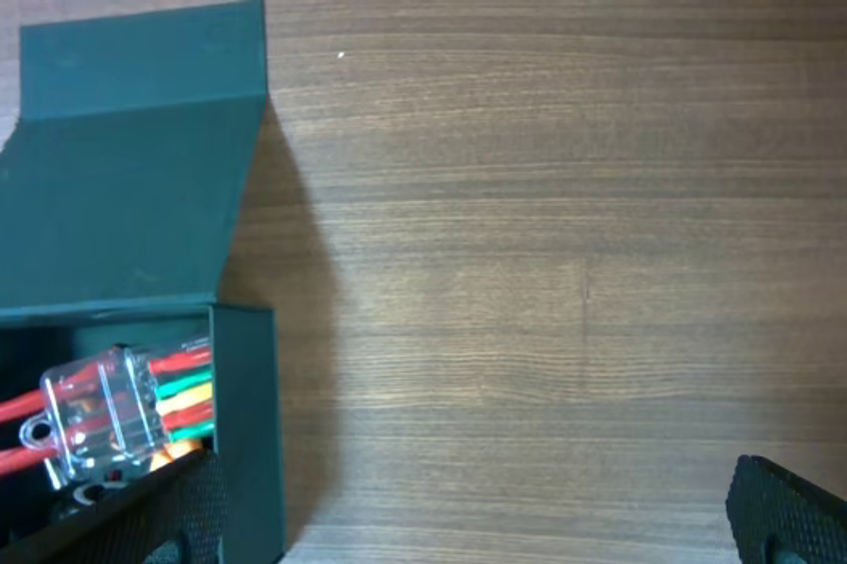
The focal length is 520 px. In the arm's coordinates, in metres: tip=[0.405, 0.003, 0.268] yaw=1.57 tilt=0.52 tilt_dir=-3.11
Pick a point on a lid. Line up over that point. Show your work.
Lid: pixel (106, 203)
Going straight down, the gripper lands at: (488, 373)
Error right in the picture ~ -0.261 m
Error up in the picture ~ 0.115 m
Picture right, in the arm's axes = (cos(yaw), sin(yaw)) = (cos(1.57), sin(1.57)) = (0.001, 1.000)
Picture up, in the arm's axes = (-sin(yaw), cos(yaw)) = (-1.000, 0.001)
Move = error right * picture right + error up * picture up = -0.261 * (0.001, 1.000) + 0.115 * (-1.000, 0.001) = (-0.115, -0.261) m
New position = tip + move = (0.405, 0.003) + (-0.115, -0.261) = (0.290, -0.258) m
Length of the move = sqrt((-0.115)**2 + (-0.261)**2) = 0.285 m
Lined up before the move (within 0.02 m)? 0.285 >= 0.02, so no
